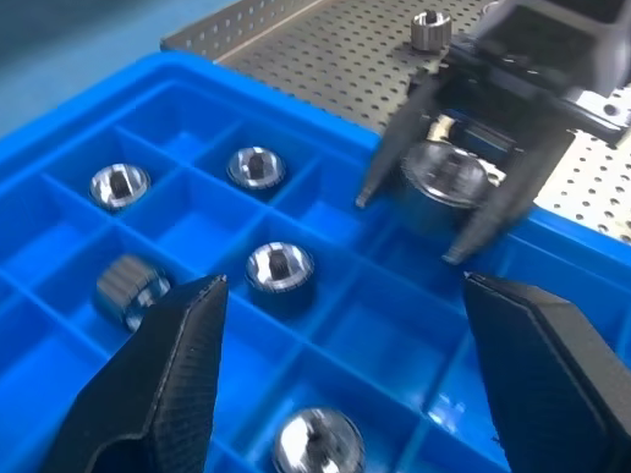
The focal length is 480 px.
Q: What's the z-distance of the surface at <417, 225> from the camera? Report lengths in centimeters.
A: 19.1 cm
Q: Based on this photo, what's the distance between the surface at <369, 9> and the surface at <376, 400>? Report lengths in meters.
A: 0.414 m
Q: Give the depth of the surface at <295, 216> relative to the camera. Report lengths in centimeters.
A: 26.3 cm
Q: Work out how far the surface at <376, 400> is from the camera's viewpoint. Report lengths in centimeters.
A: 18.5 cm
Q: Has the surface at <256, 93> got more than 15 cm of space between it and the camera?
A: yes
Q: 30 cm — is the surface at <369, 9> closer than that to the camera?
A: no
